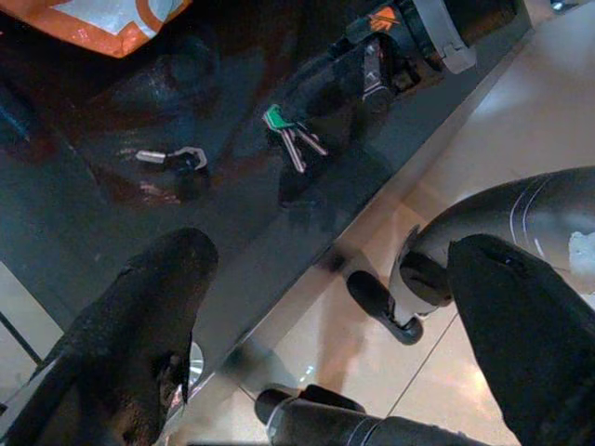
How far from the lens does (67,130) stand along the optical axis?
0.856ft

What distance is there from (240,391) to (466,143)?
62.2cm

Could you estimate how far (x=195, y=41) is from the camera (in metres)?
0.294

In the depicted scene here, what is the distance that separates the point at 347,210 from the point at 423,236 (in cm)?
24.2

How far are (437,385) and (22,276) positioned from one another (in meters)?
0.720

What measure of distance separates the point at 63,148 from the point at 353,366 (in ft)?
2.093

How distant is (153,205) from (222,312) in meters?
0.084

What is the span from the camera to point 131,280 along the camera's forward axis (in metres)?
0.072

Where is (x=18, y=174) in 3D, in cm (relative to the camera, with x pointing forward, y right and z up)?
(24.8, -18.7, 3.4)

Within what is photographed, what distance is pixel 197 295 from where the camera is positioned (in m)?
0.089

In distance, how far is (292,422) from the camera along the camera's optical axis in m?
0.380

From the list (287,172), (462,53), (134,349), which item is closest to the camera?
(134,349)

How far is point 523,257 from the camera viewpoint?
81 mm

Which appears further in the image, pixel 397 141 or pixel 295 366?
pixel 295 366

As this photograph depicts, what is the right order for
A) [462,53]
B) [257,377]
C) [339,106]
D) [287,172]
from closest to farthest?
[462,53] < [339,106] < [287,172] < [257,377]

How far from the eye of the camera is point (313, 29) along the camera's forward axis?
30.5cm

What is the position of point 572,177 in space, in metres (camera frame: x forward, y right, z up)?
(0.293, 0.215, 0.037)

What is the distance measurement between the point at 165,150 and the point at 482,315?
0.234 m

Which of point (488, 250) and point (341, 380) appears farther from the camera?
point (341, 380)

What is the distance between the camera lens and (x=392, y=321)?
761 mm

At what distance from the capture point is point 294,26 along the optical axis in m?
0.305

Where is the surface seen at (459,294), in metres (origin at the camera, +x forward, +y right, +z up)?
(0.096, 0.041, -0.018)

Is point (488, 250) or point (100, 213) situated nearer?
point (488, 250)
